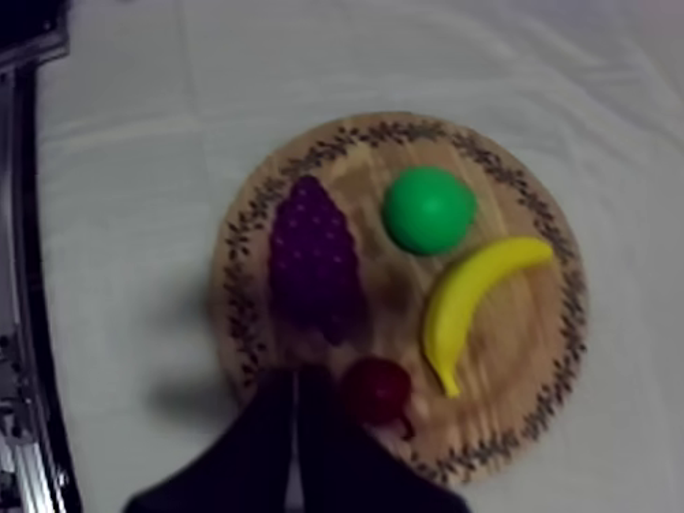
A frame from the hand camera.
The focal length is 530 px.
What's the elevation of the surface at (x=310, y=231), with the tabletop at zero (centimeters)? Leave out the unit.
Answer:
4.3
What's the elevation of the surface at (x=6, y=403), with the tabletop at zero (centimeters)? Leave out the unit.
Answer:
2.2
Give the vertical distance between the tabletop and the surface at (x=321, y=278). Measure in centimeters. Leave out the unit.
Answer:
4.4
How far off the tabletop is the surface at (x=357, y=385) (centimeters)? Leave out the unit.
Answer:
3.8
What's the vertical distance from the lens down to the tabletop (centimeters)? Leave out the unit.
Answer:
38.9
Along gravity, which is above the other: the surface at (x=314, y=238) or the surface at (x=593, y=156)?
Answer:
surface at (x=314, y=238)
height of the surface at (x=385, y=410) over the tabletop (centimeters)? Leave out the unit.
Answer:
3.8
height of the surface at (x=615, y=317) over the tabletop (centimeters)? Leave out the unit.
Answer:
0.0
